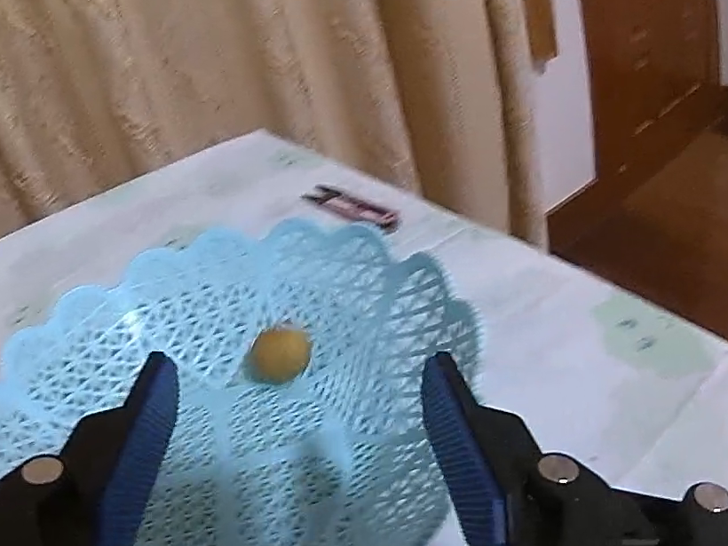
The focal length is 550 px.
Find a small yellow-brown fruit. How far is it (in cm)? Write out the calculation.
Location: (279, 357)
Opposite edges: (250, 350), (310, 359)
Apparent span = sqrt((310 - 250)^2 + (359 - 350)^2) = 61 px
True span: about 2.6 cm
Depth = focal length * true span / apparent span = 550 * 2.6 / 61 = 23.4 cm
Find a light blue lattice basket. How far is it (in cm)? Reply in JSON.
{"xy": [298, 493], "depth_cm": 18.6}
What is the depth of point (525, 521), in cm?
6.6
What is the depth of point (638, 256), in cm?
129.4
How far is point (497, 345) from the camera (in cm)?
22.6
